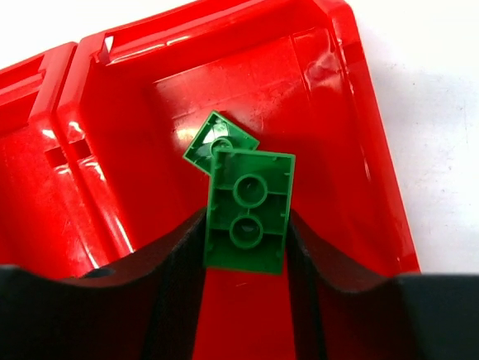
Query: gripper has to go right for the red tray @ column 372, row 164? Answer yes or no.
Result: yes
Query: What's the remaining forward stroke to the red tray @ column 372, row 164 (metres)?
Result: 0.005
